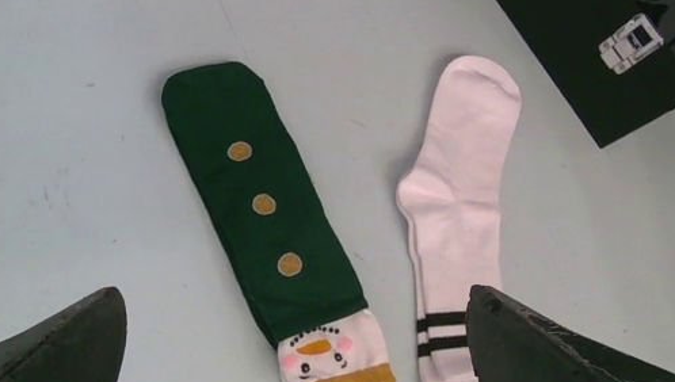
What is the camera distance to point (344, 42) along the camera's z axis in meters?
0.508

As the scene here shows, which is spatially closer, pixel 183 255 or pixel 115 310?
pixel 115 310

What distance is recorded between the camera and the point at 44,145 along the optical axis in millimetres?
387

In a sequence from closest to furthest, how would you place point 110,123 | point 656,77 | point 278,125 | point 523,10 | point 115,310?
point 115,310
point 110,123
point 278,125
point 656,77
point 523,10

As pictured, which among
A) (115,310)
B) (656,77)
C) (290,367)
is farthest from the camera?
(656,77)

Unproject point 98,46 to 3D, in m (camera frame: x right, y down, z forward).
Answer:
(-0.177, -0.106, 0.426)

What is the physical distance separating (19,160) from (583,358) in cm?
38.2

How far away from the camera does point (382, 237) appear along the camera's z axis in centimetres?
45.4

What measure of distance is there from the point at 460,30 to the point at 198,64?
0.251 m

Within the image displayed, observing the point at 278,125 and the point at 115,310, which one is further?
the point at 278,125

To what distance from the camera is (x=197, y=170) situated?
16.23 inches

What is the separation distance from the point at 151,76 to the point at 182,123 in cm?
4.9

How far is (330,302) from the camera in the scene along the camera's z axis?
1.305ft

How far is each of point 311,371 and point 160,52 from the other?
26.2 cm

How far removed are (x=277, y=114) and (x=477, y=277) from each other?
20.3 centimetres

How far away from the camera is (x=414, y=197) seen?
46.3cm

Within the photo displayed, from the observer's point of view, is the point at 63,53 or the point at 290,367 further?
the point at 63,53

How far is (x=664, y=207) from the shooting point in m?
0.573

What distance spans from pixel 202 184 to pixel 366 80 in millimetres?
175

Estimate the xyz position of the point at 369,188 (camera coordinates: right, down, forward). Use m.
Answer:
(0.024, -0.001, 0.465)

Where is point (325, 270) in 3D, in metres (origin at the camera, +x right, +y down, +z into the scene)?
(-0.009, 0.056, 0.406)

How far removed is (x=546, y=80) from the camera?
0.576m

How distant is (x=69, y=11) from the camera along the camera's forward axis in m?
0.428
